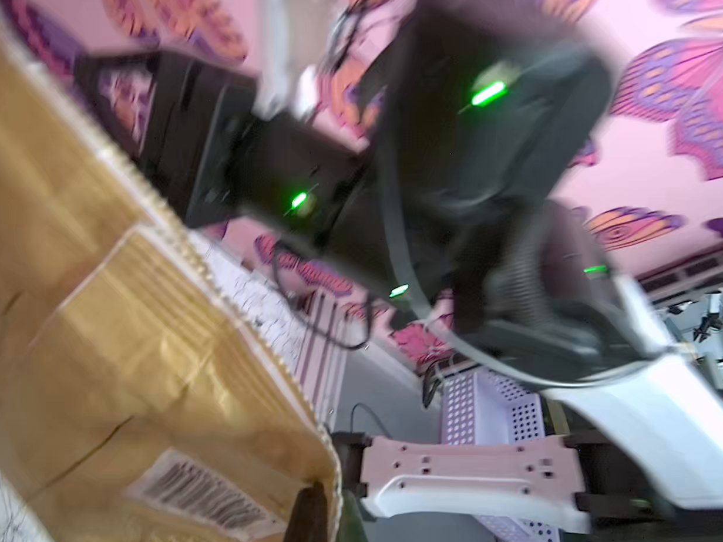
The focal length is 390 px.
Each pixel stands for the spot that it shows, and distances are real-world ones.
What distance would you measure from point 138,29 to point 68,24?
0.085m

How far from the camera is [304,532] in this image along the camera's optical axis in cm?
7.1

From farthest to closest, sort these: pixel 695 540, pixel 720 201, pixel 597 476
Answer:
pixel 720 201, pixel 597 476, pixel 695 540

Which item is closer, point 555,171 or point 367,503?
point 555,171

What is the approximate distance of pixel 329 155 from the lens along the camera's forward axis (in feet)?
0.569

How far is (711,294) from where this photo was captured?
544mm

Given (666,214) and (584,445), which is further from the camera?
(666,214)

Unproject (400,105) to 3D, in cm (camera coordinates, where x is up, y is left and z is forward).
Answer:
(4.9, -1.2, 13.0)

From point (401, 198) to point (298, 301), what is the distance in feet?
1.769

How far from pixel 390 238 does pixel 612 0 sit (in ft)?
1.255

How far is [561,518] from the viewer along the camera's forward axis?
33.1cm

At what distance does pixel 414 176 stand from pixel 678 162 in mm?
493

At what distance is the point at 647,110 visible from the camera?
0.447m

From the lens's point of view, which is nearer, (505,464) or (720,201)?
(505,464)

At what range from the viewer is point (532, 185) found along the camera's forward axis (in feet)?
0.416

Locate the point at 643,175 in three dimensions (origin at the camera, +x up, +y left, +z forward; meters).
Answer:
(0.104, -0.327, 0.497)

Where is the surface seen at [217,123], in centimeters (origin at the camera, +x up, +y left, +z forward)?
(5.3, 5.6, 15.0)

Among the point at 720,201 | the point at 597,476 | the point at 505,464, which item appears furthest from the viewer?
the point at 720,201

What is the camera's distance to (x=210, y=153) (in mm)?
154

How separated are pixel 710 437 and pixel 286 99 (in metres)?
0.269

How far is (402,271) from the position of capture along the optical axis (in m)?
0.159

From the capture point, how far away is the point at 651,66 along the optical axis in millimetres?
419

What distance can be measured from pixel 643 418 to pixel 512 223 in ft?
0.450
